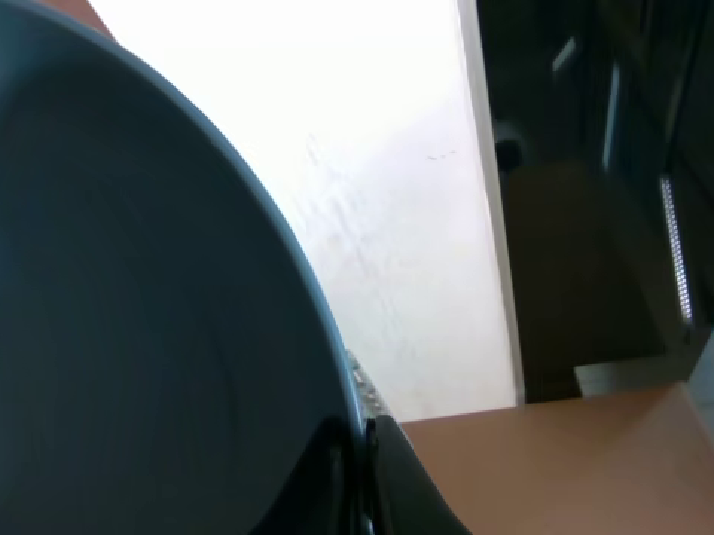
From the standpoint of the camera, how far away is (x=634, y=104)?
0.648 m

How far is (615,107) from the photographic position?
2.127ft

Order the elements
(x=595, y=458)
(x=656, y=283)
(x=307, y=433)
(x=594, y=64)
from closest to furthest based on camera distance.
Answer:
(x=307, y=433)
(x=594, y=64)
(x=656, y=283)
(x=595, y=458)

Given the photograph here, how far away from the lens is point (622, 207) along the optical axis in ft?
2.601

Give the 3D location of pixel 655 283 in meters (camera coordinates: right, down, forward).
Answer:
(0.595, 0.031, 0.956)

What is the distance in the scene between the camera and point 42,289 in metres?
0.153

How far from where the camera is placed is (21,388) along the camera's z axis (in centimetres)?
15.6

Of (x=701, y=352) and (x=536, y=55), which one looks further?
(x=701, y=352)

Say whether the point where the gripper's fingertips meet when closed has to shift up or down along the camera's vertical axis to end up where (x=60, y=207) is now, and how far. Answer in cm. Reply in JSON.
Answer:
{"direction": "up", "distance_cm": 5.2}

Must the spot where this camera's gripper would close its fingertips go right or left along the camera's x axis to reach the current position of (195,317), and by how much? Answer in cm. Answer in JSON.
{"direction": "left", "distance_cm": 4.7}

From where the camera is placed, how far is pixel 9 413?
0.515 ft

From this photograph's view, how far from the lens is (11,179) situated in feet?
0.470

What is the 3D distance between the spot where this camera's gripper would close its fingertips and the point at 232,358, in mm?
57

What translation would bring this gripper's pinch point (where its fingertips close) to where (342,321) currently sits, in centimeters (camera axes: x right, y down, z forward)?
(-2.7, 7.3, 85.4)

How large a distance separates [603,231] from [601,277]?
13.7cm

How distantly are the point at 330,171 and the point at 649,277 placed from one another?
0.690m

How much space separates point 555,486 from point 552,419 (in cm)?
16.7

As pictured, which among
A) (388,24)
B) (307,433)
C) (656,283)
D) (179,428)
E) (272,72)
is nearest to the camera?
(307,433)

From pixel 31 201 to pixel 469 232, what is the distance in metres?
0.681

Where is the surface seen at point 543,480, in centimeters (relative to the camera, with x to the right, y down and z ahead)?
(45.2, 51.8, 116.2)

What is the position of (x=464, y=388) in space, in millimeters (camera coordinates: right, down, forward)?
(270, 304, 1210)

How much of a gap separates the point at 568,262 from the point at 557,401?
0.555m

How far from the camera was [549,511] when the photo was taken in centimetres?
111.7

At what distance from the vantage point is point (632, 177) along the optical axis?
0.744 m

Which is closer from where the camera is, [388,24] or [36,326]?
[36,326]

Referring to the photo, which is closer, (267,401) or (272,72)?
(267,401)

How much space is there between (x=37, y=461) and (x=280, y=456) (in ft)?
0.285
